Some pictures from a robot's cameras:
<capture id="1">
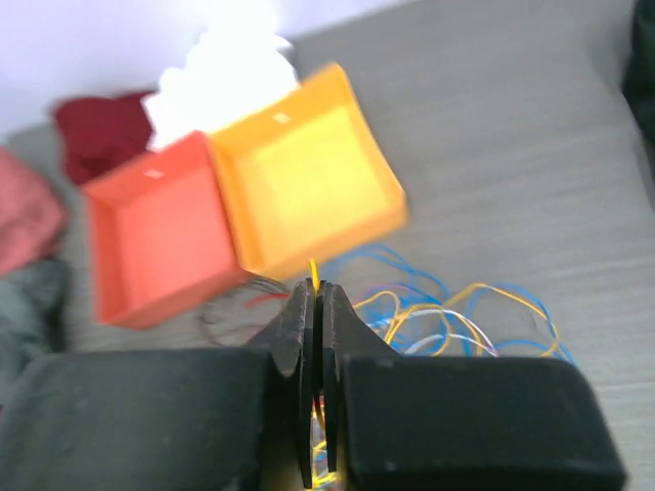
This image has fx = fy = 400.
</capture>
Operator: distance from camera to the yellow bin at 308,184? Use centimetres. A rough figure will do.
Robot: 50 cm.
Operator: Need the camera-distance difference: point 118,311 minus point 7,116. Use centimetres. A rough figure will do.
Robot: -20 cm.
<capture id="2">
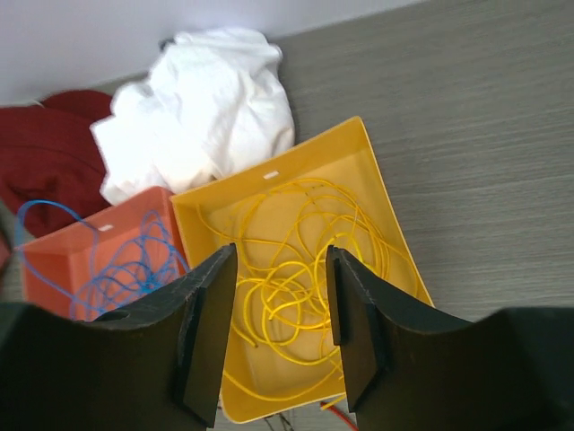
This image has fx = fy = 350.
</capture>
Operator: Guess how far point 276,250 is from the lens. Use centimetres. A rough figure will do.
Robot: 35 cm.
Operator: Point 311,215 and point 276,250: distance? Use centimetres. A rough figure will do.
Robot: 5 cm.
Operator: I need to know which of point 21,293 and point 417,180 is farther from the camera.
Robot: Point 21,293.
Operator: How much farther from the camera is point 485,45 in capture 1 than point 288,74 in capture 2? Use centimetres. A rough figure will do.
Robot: 11 cm.
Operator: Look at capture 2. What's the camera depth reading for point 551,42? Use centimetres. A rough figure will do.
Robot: 31 cm.
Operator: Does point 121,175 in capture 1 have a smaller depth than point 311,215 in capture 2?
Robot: No.
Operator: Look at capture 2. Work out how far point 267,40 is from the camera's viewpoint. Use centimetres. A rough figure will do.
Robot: 40 cm.
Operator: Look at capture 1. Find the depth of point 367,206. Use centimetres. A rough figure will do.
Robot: 47 cm.
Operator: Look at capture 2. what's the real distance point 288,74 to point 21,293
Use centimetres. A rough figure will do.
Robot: 42 cm.
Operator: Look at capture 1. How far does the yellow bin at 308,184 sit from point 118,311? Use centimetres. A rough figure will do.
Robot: 28 cm.
